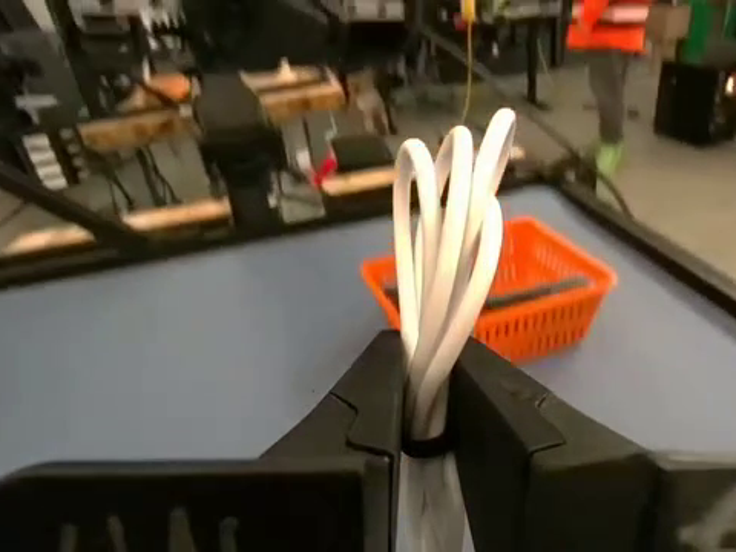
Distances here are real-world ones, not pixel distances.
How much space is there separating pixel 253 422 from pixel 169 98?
156.7 centimetres

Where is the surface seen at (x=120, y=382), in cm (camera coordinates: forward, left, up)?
(40.4, 19.5, -8.4)

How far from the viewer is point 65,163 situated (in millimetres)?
1621

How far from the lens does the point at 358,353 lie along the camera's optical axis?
1.281 feet

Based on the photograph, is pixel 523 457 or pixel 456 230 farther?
pixel 456 230

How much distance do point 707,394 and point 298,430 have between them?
0.327 m

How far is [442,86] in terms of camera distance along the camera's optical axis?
4322mm

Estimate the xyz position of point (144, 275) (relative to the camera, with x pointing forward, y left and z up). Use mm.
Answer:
(566, 246, 1)

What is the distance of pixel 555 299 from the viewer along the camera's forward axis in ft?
1.089

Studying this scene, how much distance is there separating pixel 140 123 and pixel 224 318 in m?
1.287

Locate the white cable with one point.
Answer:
(445,262)

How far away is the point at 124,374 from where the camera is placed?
1.351 ft

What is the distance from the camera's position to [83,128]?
1.560 metres

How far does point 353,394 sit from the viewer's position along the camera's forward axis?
75mm

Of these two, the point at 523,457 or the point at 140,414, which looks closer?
the point at 523,457

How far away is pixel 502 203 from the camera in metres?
0.591

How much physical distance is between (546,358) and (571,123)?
3.594 meters

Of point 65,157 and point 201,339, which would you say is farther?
point 65,157
